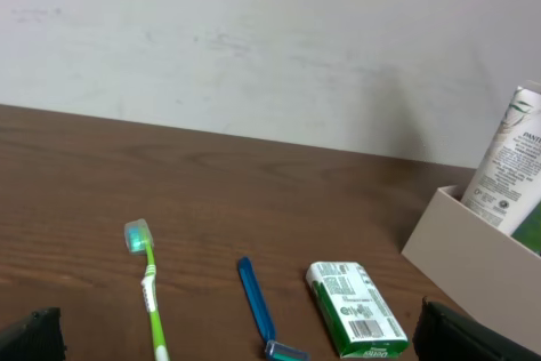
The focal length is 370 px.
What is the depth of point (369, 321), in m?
0.296
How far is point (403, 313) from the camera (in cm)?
35.1
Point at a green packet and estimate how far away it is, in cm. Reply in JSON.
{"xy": [362, 325], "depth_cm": 29.2}
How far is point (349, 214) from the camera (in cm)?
48.7
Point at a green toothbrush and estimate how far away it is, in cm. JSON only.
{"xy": [139, 241], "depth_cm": 34.4}
